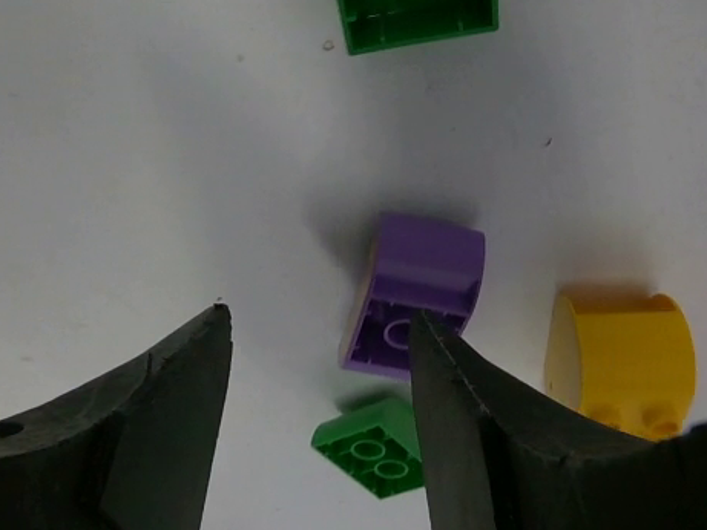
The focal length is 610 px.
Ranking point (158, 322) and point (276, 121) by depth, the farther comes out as point (158, 322).
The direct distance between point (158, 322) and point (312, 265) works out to 0.065 metres.
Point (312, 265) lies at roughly 0.195 metres from the camera.
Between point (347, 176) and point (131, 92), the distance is 0.063 metres.
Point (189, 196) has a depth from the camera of 0.179 metres.
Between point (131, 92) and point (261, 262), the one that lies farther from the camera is point (261, 262).
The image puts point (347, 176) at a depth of 0.171 metres.
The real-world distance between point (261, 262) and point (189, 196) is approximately 0.032 metres.
